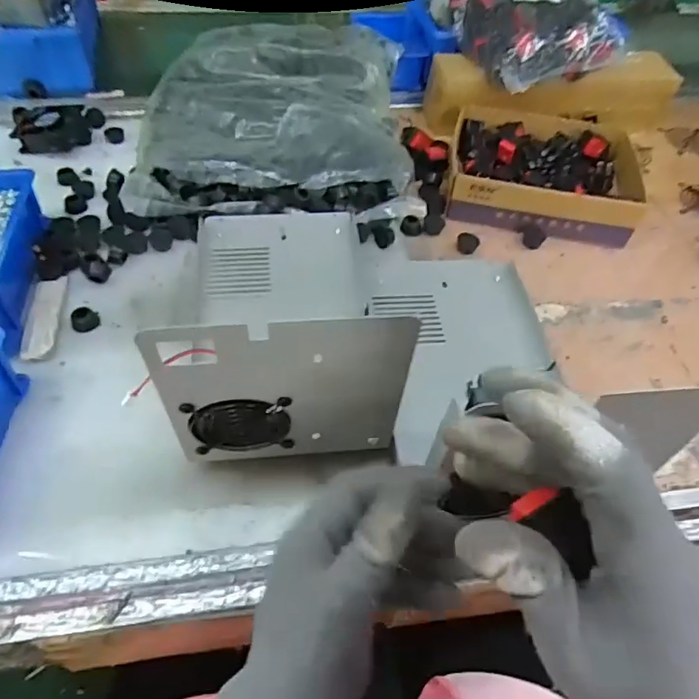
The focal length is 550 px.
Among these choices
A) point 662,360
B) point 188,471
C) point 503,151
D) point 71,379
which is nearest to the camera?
point 188,471

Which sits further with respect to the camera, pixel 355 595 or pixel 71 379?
pixel 71 379

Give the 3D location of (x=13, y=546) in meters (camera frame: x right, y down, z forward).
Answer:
(-0.234, 0.137, 0.382)

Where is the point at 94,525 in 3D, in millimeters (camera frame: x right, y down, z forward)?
(-184, 127, 394)

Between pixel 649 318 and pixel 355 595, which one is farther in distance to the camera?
pixel 649 318

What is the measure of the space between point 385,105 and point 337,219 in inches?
7.73

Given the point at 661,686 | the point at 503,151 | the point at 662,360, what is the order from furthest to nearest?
the point at 503,151
the point at 662,360
the point at 661,686

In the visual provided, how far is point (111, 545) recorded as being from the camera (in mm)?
390

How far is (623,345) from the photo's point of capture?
1.721ft

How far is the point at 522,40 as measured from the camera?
631 mm

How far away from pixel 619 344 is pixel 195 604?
43.1 cm

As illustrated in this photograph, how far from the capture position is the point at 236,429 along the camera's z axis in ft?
1.240

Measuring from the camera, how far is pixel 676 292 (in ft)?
1.872

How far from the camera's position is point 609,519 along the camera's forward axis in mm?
178

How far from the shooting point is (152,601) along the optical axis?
360mm

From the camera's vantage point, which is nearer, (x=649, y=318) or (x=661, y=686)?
(x=661, y=686)

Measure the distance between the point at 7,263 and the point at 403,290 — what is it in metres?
0.355

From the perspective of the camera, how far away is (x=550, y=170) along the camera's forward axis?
2.128 ft

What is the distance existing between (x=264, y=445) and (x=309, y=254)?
0.223 m

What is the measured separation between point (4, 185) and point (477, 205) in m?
0.487

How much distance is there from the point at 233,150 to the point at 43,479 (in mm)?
380

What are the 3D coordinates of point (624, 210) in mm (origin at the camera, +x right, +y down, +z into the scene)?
(292, -147, 583)

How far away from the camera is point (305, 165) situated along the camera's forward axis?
0.640 meters
